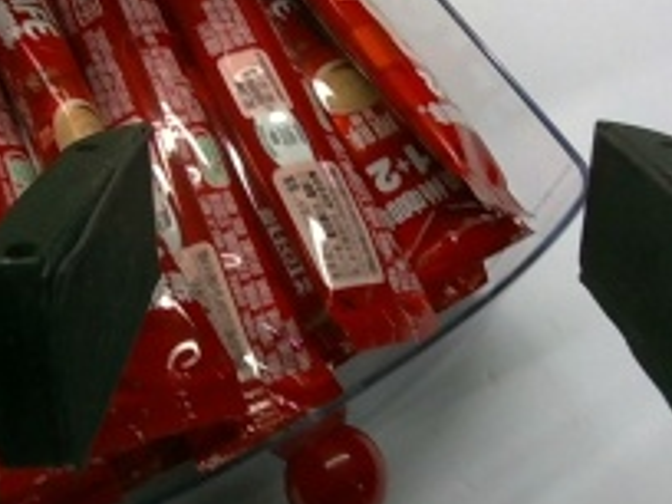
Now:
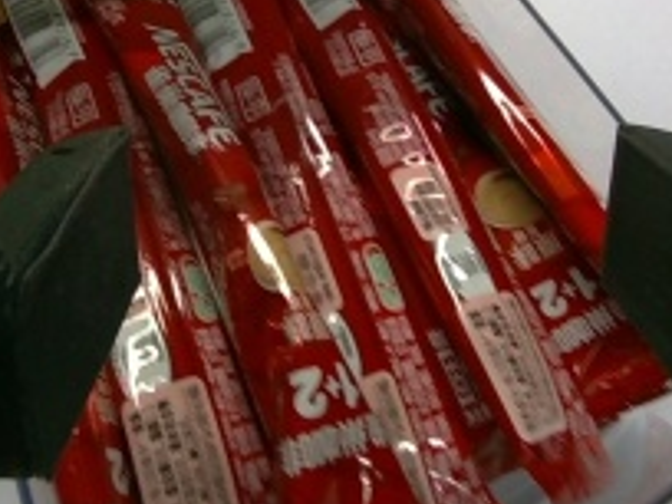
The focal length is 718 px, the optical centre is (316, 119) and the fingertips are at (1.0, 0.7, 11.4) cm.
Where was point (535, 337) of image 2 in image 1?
[355, 202]
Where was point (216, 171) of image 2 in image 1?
[28, 57]
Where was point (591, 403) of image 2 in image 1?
[419, 267]
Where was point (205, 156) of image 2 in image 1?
[19, 45]
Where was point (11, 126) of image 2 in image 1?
out of view
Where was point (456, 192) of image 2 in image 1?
[282, 75]
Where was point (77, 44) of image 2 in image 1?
out of view
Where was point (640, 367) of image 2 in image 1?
[472, 232]
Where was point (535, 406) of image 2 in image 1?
[345, 258]
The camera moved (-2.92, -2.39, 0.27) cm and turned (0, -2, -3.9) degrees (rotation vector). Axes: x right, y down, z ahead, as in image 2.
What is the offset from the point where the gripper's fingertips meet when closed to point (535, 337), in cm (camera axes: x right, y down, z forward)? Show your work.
Match in image 1: (355, 202)
Lens distortion: small
Without the rotation = (355, 202) rotated by (0, 2, 3.9) degrees = (374, 206)
Parallax in x = 374 - 535 = -161 px
Pixels from centre = 374 - 316 = 58 px
Depth = (focal length × move right - pixels from centre × move ahead) / parallax = (718 × (-2.92) - 58 × 0.27) / (-161) = (-2096.56 - 15.66) / (-161) = -2112.22 / (-161) = 13.1 cm
Right of the camera = (x - centre x) × depth / focal length = (535 - 316) × 13.1 / 718 = 4.0 cm
Down from the camera = (y - centre y) × depth / focal length = (337 - 119) × 13.1 / 718 = 4.0 cm
Offset = (right, down, depth) - fingertips = (4.0, 4.0, 13.1) - (1.0, 0.7, 11.4) = (3.0, 3.3, 1.7) cm
Is that point where the fingertips would close? no
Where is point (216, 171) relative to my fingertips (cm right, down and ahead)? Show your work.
Match in image 1: (28, 57)
Lens distortion: small
Without the rotation = (28, 57) rotated by (0, 2, 3.9) degrees = (61, 39)
Parallax in x = 61 - 216 = -155 px
Pixels from centre = 61 - 316 = -255 px
Depth = (focal length × move right - pixels from centre × move ahead) / parallax = (718 × (-2.92) - (-255) × 0.27) / (-155) = (-2096.56 - (-68.85)) / (-155) = -2027.71 / (-155) = 13.1 cm
Right of the camera = (x - centre x) × depth / focal length = (216 - 316) × 13.1 / 718 = -1.8 cm
Down from the camera = (y - centre y) × depth / focal length = (171 - 119) × 13.1 / 718 = 0.9 cm
Offset = (right, down, depth) - fingertips = (-1.8, 0.9, 13.1) - (1.0, 0.7, 11.4) = (-2.8, 0.2, 1.7) cm
Is that point where the fingertips would close? no
